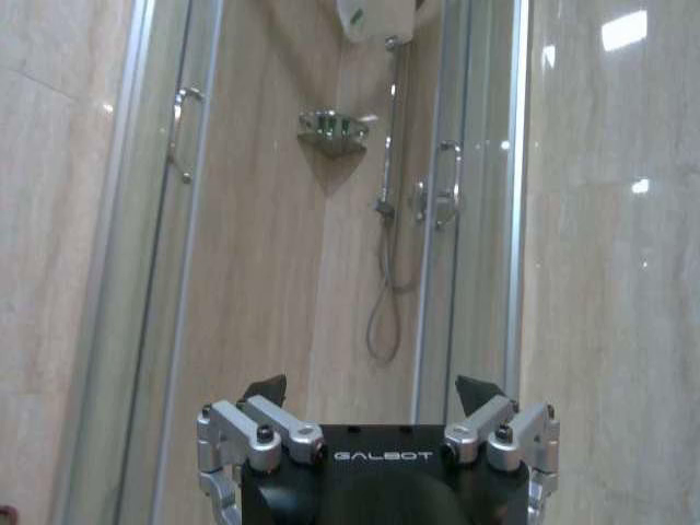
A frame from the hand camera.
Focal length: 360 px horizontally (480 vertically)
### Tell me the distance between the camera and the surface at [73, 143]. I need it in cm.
About 95.7cm from the camera.

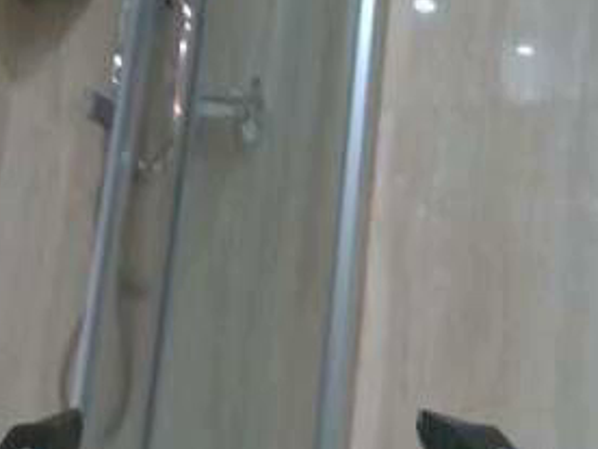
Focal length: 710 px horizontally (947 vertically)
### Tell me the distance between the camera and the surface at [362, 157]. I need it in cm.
About 101.1cm from the camera.

